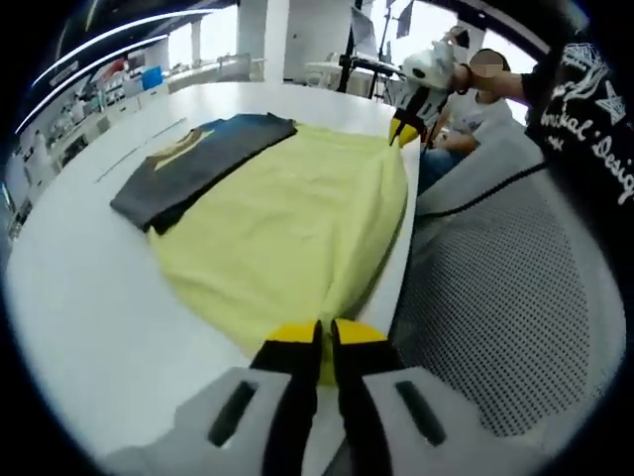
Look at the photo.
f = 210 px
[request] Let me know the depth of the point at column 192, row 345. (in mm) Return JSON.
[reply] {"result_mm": 124}
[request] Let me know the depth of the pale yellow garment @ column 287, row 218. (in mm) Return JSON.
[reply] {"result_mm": 199}
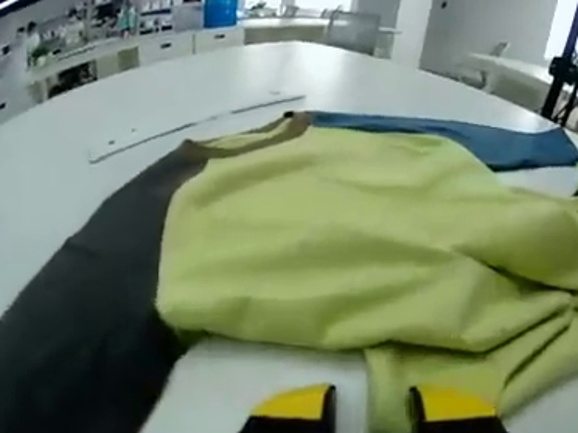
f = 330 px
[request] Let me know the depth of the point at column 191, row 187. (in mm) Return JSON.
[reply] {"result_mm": 231}
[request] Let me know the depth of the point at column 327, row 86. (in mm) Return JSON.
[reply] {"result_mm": 501}
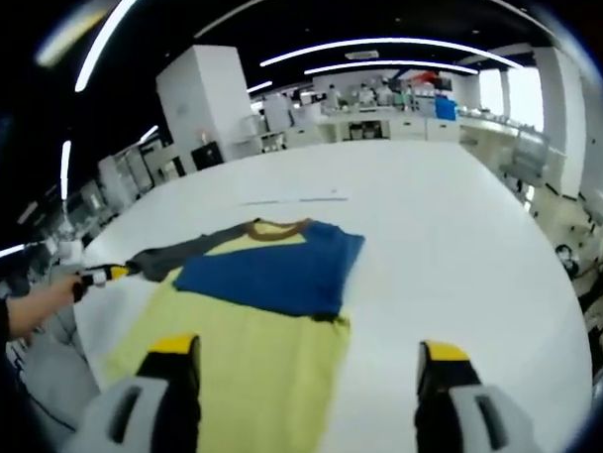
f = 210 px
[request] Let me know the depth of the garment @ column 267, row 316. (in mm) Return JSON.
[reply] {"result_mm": 223}
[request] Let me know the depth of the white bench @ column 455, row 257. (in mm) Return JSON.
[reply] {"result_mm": 235}
